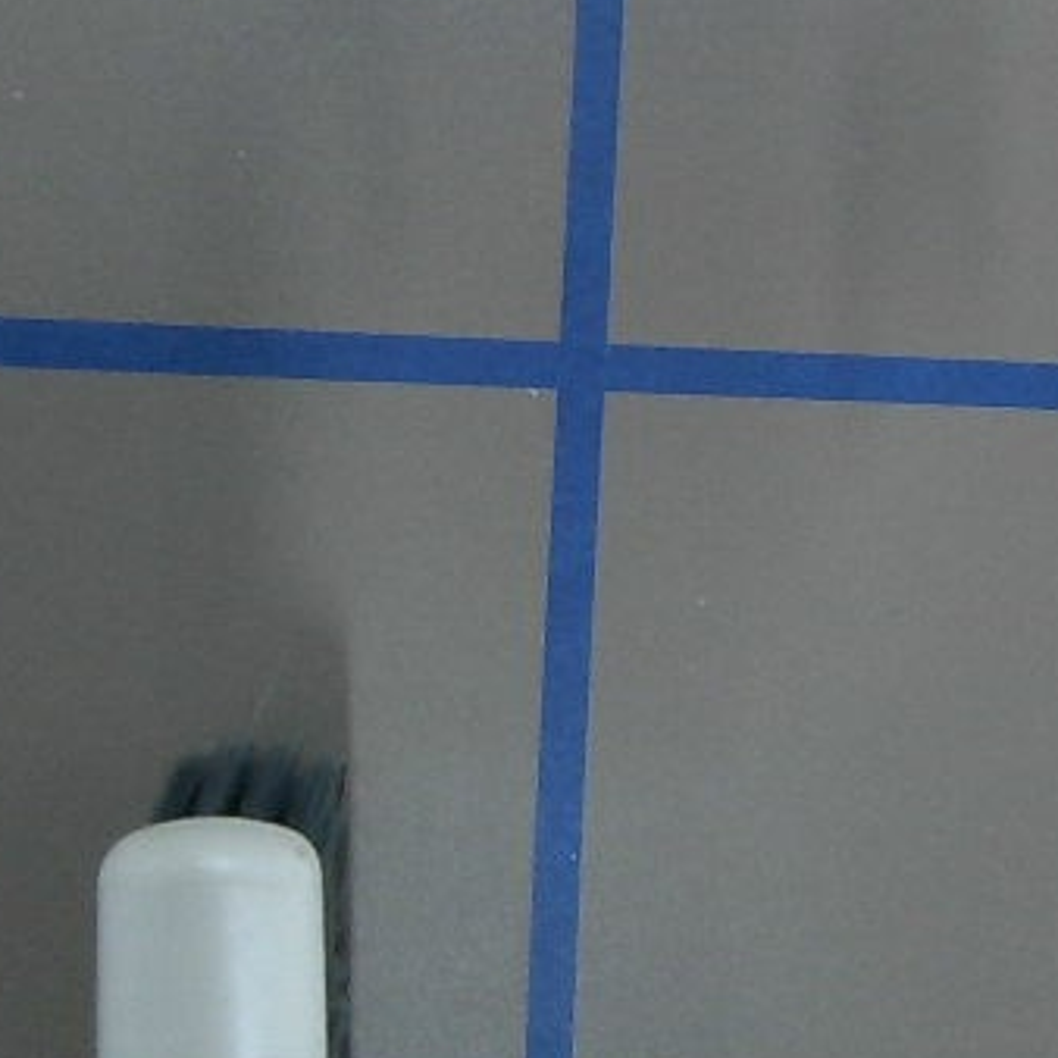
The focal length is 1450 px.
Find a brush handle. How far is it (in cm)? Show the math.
Location: (211, 915)
Opposite edges: (98, 984), (323, 984)
Span in pixels = 323 - 98 = 225 px
Physical span ~ 3.7 cm
Depth = focal length * physical span / span in pixels = 1450 * 3.7 / 225 = 23.8 cm
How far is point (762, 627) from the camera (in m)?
0.30
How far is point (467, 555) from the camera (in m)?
0.30
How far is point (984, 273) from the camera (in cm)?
30.7
